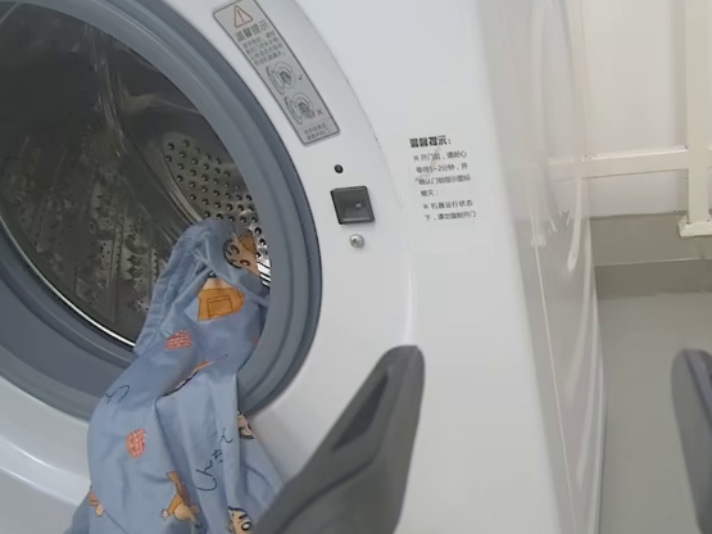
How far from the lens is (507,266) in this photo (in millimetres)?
342

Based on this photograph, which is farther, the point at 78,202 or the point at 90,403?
the point at 78,202

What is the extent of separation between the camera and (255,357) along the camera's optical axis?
1.506ft

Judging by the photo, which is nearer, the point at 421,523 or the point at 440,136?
the point at 440,136

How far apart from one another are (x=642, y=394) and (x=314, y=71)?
0.703 meters

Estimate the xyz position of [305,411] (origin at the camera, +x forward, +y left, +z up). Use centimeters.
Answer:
(46.8, 3.5, -10.3)

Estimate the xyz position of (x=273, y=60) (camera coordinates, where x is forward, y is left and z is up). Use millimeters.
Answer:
(368, 41, 110)

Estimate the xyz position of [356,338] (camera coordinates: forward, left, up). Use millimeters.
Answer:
(425, 0, -47)

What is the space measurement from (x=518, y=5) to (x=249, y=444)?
33.9 centimetres

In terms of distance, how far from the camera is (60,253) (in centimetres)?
63.2

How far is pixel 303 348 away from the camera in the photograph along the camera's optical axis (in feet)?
1.465

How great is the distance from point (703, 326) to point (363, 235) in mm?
807

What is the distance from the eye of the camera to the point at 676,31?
1.047 m

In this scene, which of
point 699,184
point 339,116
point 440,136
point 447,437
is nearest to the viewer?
point 440,136

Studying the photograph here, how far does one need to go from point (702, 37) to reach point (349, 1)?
37.38 inches

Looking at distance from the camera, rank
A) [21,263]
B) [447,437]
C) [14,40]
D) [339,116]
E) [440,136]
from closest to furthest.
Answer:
[440,136] → [339,116] → [447,437] → [14,40] → [21,263]

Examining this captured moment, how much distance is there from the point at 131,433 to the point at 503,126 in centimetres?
35.2

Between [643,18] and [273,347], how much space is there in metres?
0.974

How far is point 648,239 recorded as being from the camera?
115.3 cm

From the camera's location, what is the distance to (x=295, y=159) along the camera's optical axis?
38.8 cm

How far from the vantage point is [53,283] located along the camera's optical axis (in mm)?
626

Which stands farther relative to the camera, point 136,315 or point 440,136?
point 136,315

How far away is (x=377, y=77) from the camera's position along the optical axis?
32.8cm
